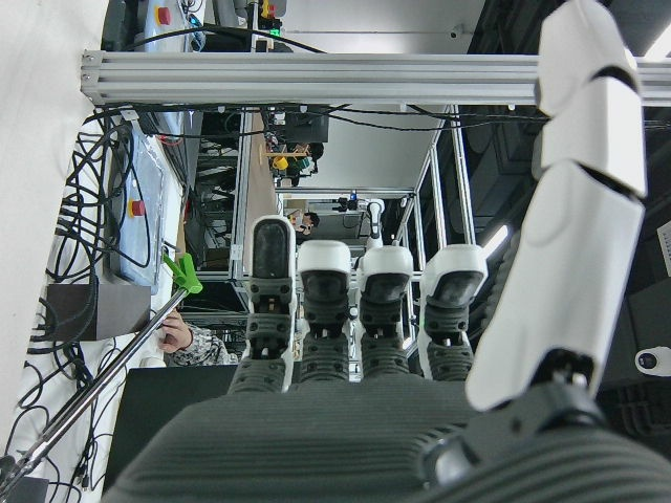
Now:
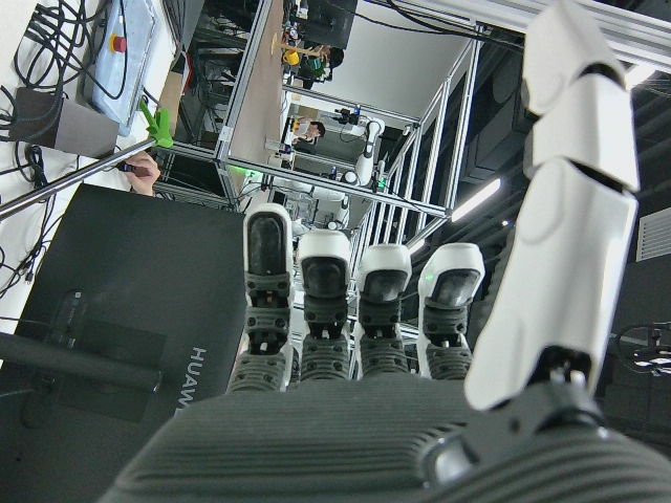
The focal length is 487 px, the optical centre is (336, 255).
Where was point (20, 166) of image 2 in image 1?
[61, 366]
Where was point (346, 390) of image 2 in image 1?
on the gripper
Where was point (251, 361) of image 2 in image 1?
moved
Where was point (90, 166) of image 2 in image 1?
[132, 342]
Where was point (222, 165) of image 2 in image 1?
[239, 283]
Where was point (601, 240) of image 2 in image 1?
moved
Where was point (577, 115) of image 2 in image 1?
moved
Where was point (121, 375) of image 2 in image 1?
out of view
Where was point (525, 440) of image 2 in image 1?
on the gripper
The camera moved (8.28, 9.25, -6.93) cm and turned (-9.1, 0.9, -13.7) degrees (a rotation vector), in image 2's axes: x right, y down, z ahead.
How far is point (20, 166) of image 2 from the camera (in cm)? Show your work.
Same point in image 1: (61, 366)
Lens distortion: small
Without the rotation = (61, 366) rotated by (9.1, -0.9, 13.7) degrees = (45, 220)
Parallax in y = 220 − 166 = 54 px
Pixels from centre = 220 − 255 = -35 px
Depth = (focal length × move down − pixels from centre × move ahead) / parallax = (487 × 9.25 − (-35) × (-6.93)) / 54 = (4504.75 − 242.55) / 54 = 4262.2 / 54 = 78.9 cm
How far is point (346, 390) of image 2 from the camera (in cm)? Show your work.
Same point in image 1: it moves with the camera, so can't triangulate
Depth ≈ 11.9 cm
